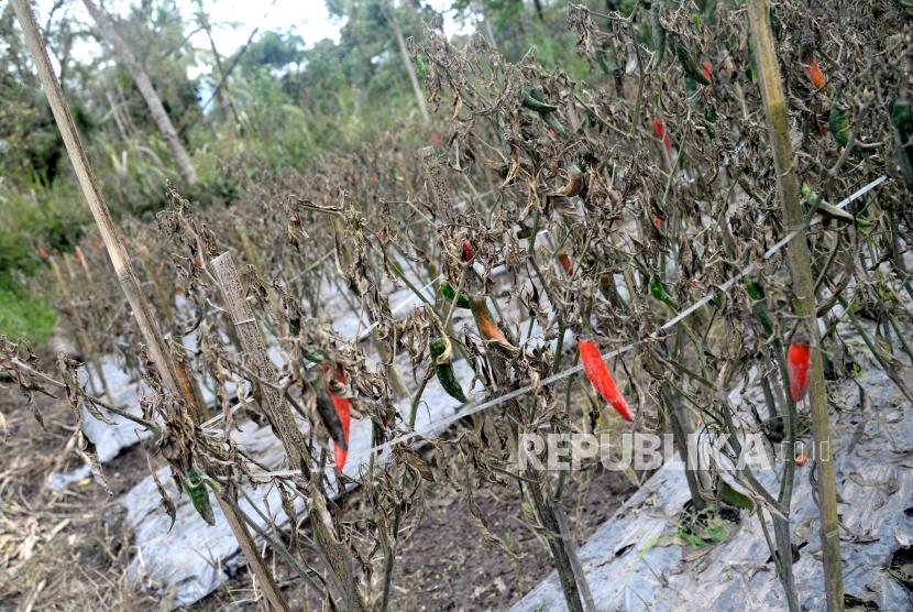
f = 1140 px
Grasp planning: width of the green chili pepper at (832, 209)?
=> 0.5 inches
How long is the red chili pepper at (342, 418) at its longest point?
=> 4.0 inches
How wide does the bamboo stake at (260, 361) measure?
=> 0.9 inches
